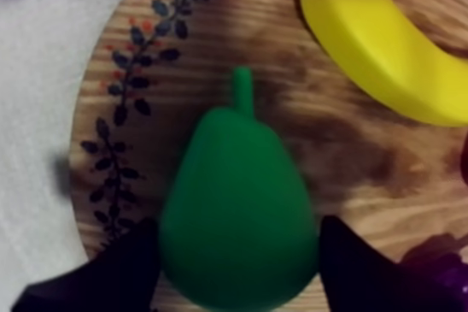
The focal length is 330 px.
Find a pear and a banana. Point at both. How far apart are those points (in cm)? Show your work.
Pear: pixel (239, 238), depth ≈ 10.1 cm
Banana: pixel (450, 91), depth ≈ 10.8 cm
Offset across the image ≈ 9.3 cm
Depth offset = 10.8 − 10.1 = 0.7 cm
Straight-line distance = √(offset across the image² + depth offset²) = √(9.3² + 0.7²) = 9.3 cm
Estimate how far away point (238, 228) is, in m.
0.101
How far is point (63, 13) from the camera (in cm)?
11.1
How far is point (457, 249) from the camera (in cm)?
18.5
